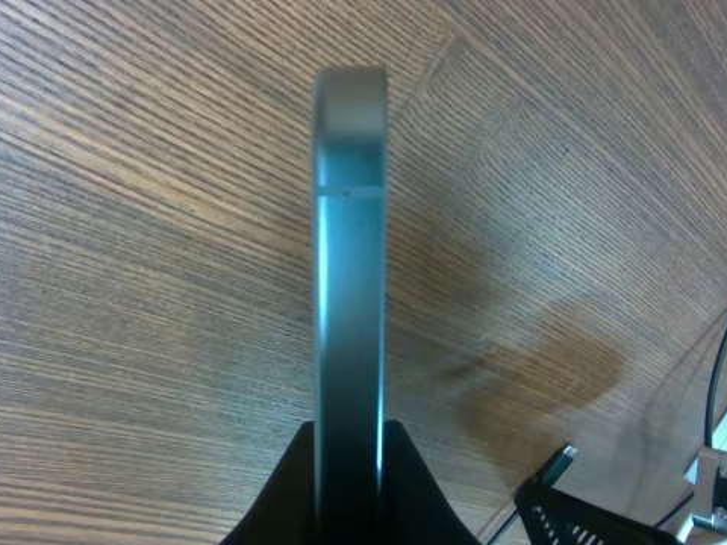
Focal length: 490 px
[INFO] distance camera to the surface at [323, 441]: 61 millimeters
[INFO] distance camera to the surface at [559, 323]: 256 millimeters
[INFO] distance camera to the surface at [114, 43]: 131 millimeters
[INFO] distance camera to the surface at [471, 132]: 184 millimeters
